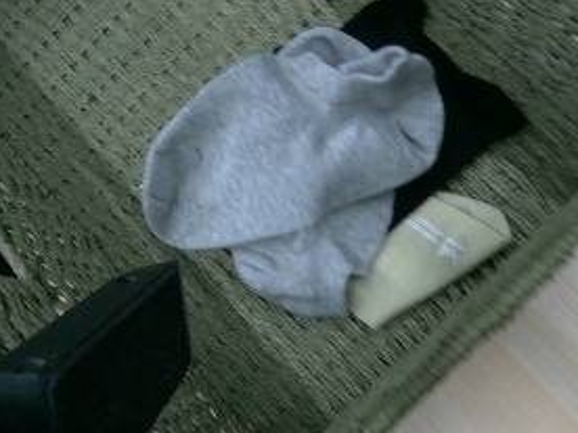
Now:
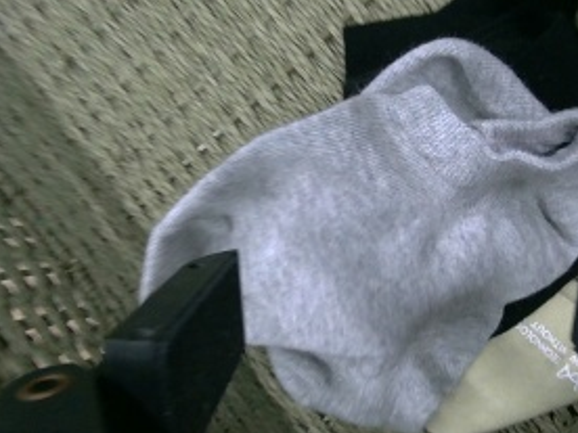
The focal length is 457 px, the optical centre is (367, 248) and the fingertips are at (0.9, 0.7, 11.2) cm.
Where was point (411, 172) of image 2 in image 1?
[304, 98]
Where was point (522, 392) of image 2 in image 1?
[417, 271]
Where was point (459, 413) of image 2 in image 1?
[377, 297]
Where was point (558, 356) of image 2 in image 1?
[437, 239]
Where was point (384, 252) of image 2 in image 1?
[293, 148]
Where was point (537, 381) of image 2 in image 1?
[426, 261]
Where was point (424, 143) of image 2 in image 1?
[309, 81]
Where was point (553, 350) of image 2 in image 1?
[433, 235]
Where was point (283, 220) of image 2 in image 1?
[232, 142]
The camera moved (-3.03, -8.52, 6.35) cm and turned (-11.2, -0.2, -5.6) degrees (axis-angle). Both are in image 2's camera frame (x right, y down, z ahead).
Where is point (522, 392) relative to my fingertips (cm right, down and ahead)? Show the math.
In image 1: (417, 271)
Lens distortion: small
Corrected for the turn = (417, 271) rotated by (11.2, 0.2, 5.6) degrees = (421, 186)
Shift in y = 186 - 392 = -206 px
Pixels from centre = 186 - 248 = -62 px
Depth = (focal length · move down - pixels from centre · move ahead) / shift = (457 · (-8.52) - (-62) · 6.35) / (-206) = (-3893.64 - (-393.7)) / (-206) = -3499.94 / (-206) = 17.0 cm
Right of the camera = (x - centre x) · depth / focal length = (522 - 367) · 17.0 / 457 = 5.8 cm
Down from the camera = (y - centre y) · depth / focal length = (392 - 248) · 17.0 / 457 = 5.4 cm
Offset = (right, down, depth) - fingertips = (5.8, 5.4, 17.0) - (0.9, 0.7, 11.2) = (4.9, 4.7, 5.8) cm
Between the fingers? no
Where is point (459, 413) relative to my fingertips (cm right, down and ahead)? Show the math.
In image 1: (377, 297)
Lens distortion: small
Corrected for the turn = (377, 297) rotated by (11.2, 0.2, 5.6) degrees = (378, 208)
Shift in y = 208 - 413 = -205 px
Pixels from centre = 208 - 248 = -40 px
Depth = (focal length · move down - pixels from centre · move ahead) / shift = (457 · (-8.52) - (-40) · 6.35) / (-205) = (-3893.64 - (-254)) / (-205) = -3639.64 / (-205) = 17.8 cm
Right of the camera = (x - centre x) · depth / focal length = (459 - 367) · 17.8 / 457 = 3.6 cm
Down from the camera = (y - centre y) · depth / focal length = (413 - 248) · 17.8 / 457 = 6.4 cm
Offset = (right, down, depth) - fingertips = (3.6, 6.4, 17.8) - (0.9, 0.7, 11.2) = (2.7, 5.7, 6.6) cm
Between the fingers? no
